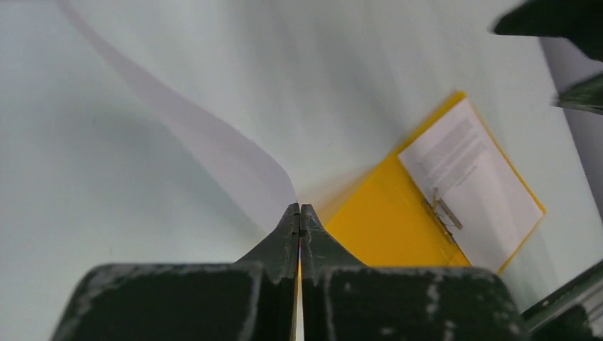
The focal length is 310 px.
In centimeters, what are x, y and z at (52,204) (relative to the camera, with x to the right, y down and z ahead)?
(-30.3, 4.0, 36.5)

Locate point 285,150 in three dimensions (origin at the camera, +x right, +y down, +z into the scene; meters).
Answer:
(-0.028, -0.032, 0.474)

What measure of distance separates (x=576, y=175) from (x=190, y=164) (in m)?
0.844

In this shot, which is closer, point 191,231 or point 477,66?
point 191,231

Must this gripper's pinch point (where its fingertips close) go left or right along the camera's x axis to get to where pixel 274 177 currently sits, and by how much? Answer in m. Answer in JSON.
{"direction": "left", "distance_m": 0.043}

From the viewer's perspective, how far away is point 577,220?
686 millimetres

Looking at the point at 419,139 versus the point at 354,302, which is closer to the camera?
the point at 354,302

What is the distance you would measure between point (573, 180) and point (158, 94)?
2.892 feet

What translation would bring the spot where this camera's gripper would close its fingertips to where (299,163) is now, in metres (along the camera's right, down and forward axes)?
(-0.006, -0.031, 0.329)

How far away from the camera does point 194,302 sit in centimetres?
3.1

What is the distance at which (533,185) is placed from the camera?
65.3 cm

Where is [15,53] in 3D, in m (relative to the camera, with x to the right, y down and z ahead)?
(-0.356, -0.145, 0.375)

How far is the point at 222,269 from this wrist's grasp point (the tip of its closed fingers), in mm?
116

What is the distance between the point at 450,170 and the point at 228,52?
0.445 m

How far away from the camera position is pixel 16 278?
1.128 ft

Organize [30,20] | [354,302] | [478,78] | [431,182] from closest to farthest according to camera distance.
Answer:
[354,302]
[30,20]
[431,182]
[478,78]

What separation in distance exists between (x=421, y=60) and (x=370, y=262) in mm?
396

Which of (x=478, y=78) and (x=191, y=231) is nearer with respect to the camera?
(x=191, y=231)

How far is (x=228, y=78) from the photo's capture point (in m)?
0.461

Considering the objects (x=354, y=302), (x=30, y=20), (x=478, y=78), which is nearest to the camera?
(x=354, y=302)

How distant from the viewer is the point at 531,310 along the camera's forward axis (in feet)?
1.983

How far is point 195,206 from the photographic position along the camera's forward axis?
0.419 metres

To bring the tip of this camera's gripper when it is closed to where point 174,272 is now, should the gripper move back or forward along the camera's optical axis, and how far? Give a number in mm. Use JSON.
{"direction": "back", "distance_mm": 116}

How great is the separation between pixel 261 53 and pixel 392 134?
263 millimetres

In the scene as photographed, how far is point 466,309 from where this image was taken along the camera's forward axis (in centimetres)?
3.1

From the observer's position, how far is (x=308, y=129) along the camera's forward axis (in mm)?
492

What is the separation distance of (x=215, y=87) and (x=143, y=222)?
21.5 centimetres
